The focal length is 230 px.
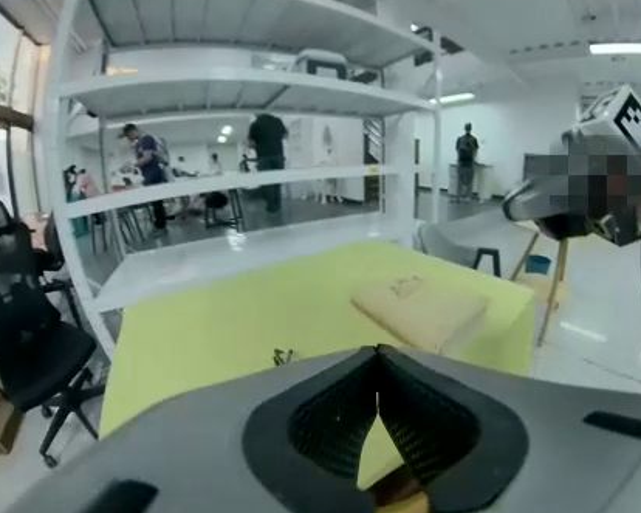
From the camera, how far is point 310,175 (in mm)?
1029

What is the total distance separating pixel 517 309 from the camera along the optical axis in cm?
36.8

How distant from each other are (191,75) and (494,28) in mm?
3420

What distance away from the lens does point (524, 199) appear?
0.544 feet

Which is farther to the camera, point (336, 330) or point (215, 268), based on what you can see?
point (215, 268)

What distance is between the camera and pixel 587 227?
144 millimetres

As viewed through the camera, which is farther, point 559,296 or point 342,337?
point 559,296

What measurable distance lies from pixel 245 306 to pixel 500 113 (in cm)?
550.9

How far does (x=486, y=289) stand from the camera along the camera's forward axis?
1.475ft

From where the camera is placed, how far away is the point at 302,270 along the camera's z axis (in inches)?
26.05

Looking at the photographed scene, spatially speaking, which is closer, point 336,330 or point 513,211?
point 513,211

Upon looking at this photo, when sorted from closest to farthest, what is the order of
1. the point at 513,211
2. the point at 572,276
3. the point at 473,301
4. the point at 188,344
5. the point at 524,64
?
the point at 513,211 → the point at 473,301 → the point at 188,344 → the point at 572,276 → the point at 524,64

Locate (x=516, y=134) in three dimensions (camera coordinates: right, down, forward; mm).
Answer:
(3754, -2375, 3198)

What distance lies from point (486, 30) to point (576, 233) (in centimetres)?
358.6

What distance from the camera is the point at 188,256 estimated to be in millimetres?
1191

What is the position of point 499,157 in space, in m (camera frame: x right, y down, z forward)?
(3.600, -2.006, 3.644)

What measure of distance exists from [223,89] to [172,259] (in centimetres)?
84.9

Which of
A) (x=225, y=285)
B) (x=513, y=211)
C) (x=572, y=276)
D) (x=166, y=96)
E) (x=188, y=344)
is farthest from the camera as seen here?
(x=572, y=276)

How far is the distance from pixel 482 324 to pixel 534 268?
1.698m

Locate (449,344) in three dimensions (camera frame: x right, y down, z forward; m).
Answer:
(0.183, 0.135, 0.303)

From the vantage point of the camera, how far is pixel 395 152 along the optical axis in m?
1.737

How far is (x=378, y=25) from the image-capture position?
88.6 cm

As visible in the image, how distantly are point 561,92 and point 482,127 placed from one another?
1.778 metres
